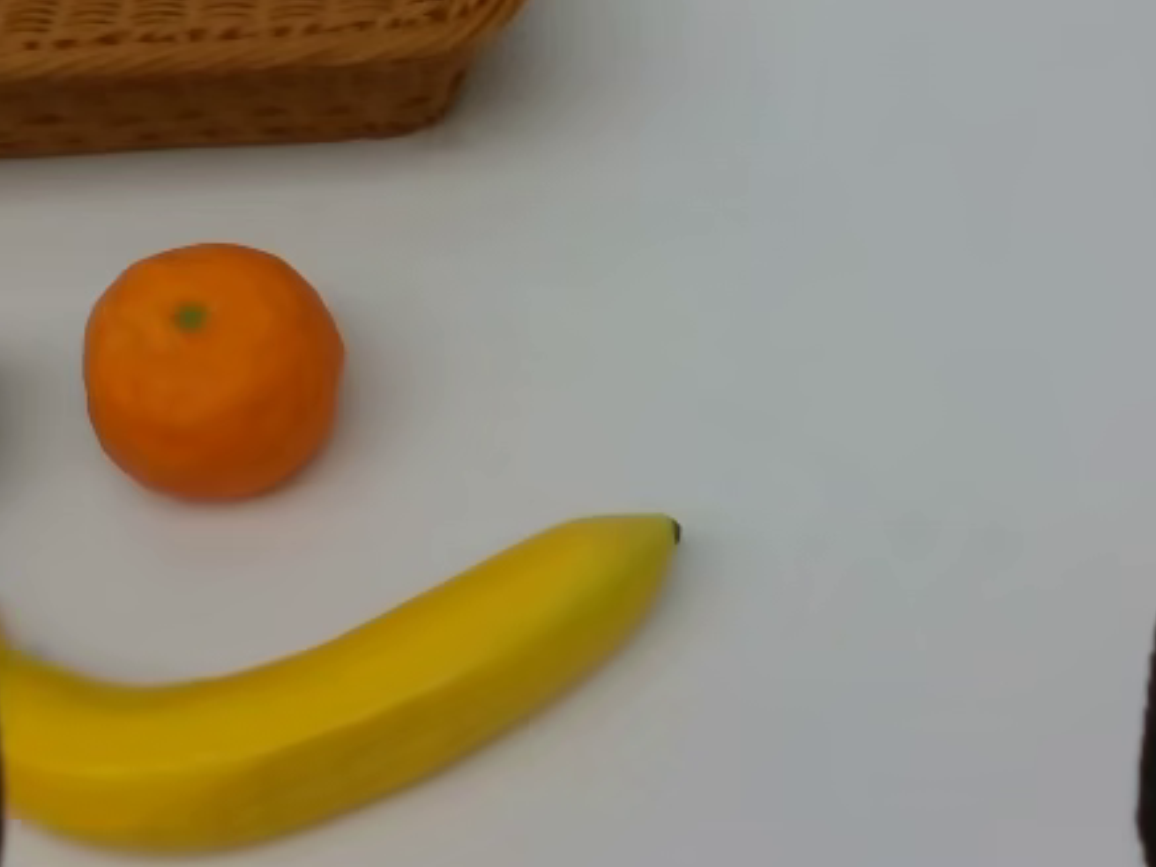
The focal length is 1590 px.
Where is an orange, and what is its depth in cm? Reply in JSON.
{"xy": [215, 350], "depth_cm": 43.0}
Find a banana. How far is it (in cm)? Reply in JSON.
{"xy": [260, 752], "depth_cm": 37.1}
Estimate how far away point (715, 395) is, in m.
0.481
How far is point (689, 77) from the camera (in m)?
0.584
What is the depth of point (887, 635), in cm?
42.4
